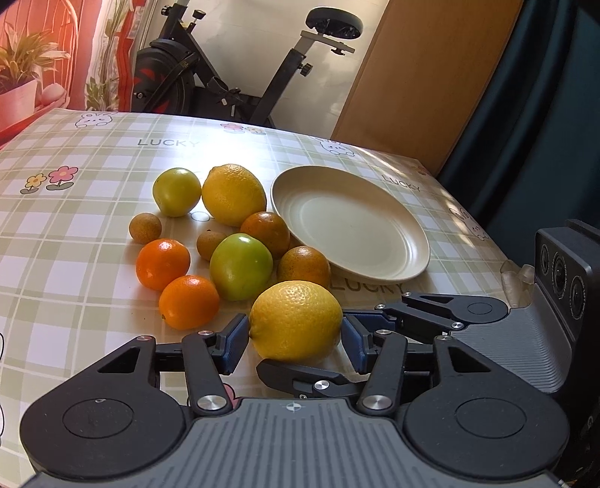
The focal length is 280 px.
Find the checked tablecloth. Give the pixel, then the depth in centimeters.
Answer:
[93,225], 21.4 centimeters

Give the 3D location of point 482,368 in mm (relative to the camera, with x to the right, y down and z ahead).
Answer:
(57, 35, 66)

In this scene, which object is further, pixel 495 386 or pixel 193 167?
pixel 193 167

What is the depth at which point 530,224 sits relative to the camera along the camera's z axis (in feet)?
1.379

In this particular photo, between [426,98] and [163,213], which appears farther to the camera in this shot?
[426,98]

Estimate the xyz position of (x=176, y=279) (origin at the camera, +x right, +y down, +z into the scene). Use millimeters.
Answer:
(-77, 17, 173)

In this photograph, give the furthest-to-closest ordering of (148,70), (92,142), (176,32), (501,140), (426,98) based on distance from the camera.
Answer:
(148,70) → (176,32) → (426,98) → (501,140) → (92,142)

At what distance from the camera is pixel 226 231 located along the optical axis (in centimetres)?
26.0

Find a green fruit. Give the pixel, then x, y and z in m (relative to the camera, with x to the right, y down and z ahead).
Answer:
[240, 265], at (-0.036, 0.009, 0.189)

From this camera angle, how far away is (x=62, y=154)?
26.6 cm

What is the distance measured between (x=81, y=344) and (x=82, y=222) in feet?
0.415

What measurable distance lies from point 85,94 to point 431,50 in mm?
977

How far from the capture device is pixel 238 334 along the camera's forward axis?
119mm

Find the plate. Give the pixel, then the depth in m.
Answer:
[348, 222], 0.330 m

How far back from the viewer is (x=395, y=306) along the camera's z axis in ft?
0.595

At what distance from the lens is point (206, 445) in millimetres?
45

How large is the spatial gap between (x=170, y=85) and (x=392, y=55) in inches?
35.34

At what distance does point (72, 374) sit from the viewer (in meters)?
0.126

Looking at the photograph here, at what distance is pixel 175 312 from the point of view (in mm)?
162

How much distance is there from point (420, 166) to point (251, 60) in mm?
1014

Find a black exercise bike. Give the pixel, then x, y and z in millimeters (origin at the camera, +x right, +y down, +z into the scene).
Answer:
(206, 67), at (-353, -748, 911)
